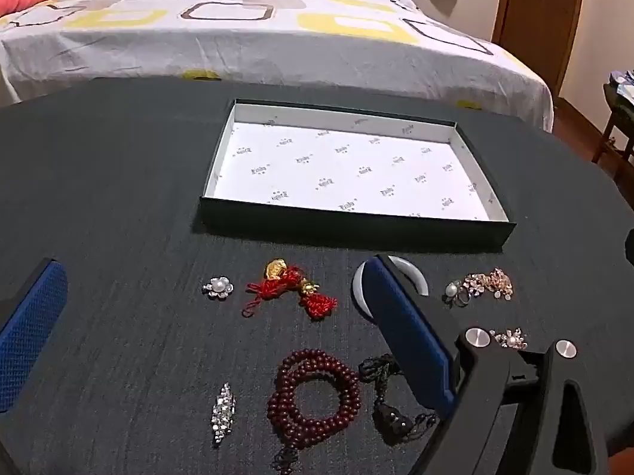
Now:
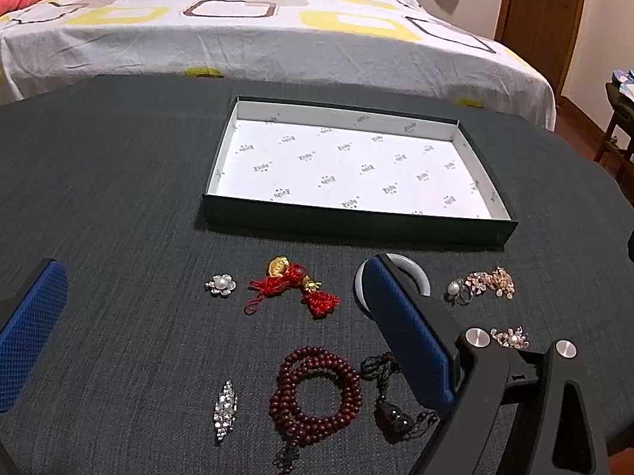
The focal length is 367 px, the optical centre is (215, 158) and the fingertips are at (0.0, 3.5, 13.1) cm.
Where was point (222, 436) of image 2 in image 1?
[220, 439]
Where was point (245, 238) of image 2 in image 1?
[242, 240]
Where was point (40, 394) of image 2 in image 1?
[38, 396]
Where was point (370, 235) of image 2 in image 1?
[367, 238]
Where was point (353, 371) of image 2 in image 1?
[351, 374]
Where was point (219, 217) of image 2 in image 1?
[217, 220]
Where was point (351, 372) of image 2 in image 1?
[349, 374]
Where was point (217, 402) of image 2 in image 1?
[215, 404]
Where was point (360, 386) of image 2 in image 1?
[358, 388]
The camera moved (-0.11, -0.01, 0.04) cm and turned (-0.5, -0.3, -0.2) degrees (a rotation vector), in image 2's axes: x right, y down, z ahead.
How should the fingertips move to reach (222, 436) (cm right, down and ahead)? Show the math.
Same point in image 1: (220, 439)
Lens distortion: too large to triangulate
Depth by eye ≈ 18.2 cm
Right of the camera ≈ 0.5 cm
Down from the camera ≈ 17.4 cm
Offset = (right, down, depth) − fingertips = (0.5, 17.4, 18.2) − (0.0, 3.5, 13.1) = (0.5, 13.9, 5.1) cm
Between the fingers? no
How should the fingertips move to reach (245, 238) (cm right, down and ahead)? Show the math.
Same point in image 1: (242, 240)
Lens distortion: small
Without the rotation = (242, 240) rotated by (0.5, 0.3, 0.2) degrees = (244, 237)
Disparity in x = 244 − 245 = -1 px, too small to triangulate
Depth by eye ≈ 33.2 cm
Right of the camera = (x − centre x) × depth ÷ focal length = (245 − 215) × 33.2 ÷ 367 = 2.7 cm
Down from the camera = (y − centre y) × depth ÷ focal length = (238 − 158) × 33.2 ÷ 367 = 7.2 cm
Offset = (right, down, depth) − fingertips = (2.7, 7.2, 33.2) − (0.0, 3.5, 13.1) = (2.7, 3.7, 20.1) cm
Between the fingers? no
